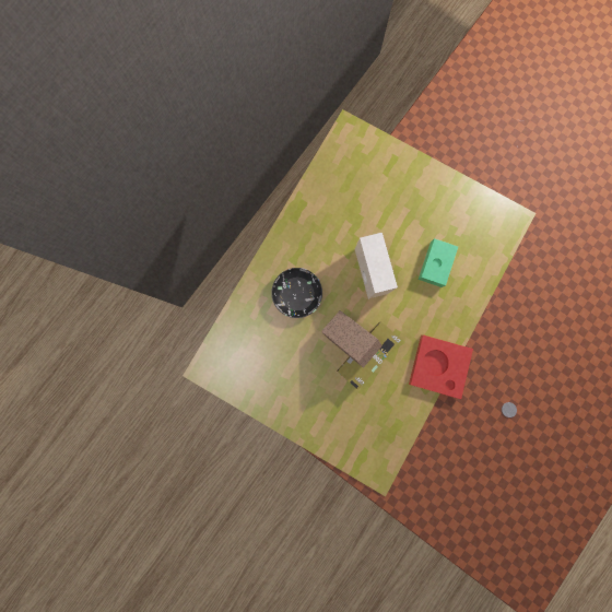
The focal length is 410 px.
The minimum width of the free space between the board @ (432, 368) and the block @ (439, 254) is 0.09 m.
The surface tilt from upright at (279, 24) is 0 deg.
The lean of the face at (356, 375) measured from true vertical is 90 deg.
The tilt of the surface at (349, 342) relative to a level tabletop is 29 deg.
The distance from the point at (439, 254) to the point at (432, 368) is 0.19 m.
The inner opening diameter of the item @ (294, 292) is 0.08 m.
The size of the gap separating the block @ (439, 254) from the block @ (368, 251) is 0.06 m.
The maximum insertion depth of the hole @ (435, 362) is 0.01 m.
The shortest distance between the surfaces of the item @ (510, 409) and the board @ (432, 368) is 0.07 m.
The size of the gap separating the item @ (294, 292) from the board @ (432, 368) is 0.18 m.
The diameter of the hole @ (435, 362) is 0.04 m.
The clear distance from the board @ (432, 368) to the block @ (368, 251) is 0.09 m.
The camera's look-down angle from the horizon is 84 deg.
